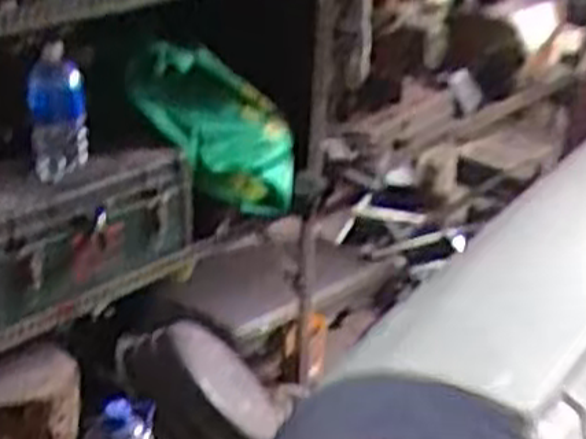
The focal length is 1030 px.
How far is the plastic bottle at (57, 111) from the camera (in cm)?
160.1
